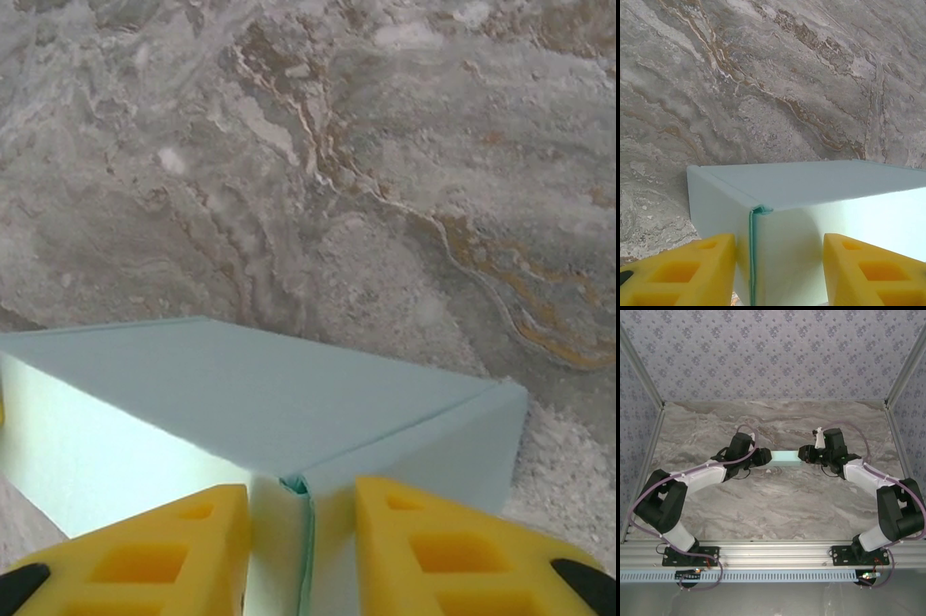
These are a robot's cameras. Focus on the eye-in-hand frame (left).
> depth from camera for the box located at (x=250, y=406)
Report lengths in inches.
5.2
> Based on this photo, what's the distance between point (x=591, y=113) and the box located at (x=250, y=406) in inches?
6.5
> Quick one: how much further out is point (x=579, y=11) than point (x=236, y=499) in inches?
4.9
